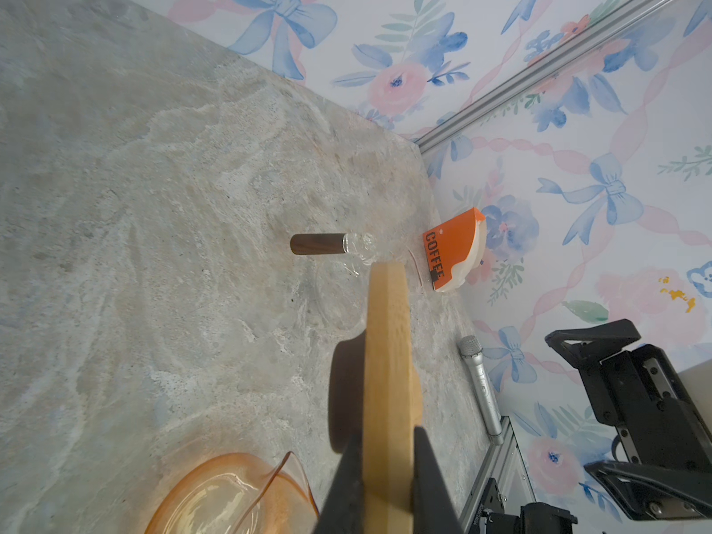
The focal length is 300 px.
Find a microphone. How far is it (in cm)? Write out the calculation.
Pixel: (467, 345)
Opposite edges: (465, 336), (502, 442)
Size in pixels = sqrt((502 - 465)^2 + (442 - 336)^2) = 112 px
Real size: about 23.6 cm
Depth = focal length * real size / size in pixels = 300 * 23.6 / 112 = 63.2 cm
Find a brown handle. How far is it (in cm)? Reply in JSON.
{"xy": [307, 243], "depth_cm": 32.1}
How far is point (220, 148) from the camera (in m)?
0.326
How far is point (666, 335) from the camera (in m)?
0.608
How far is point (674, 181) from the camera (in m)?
0.579
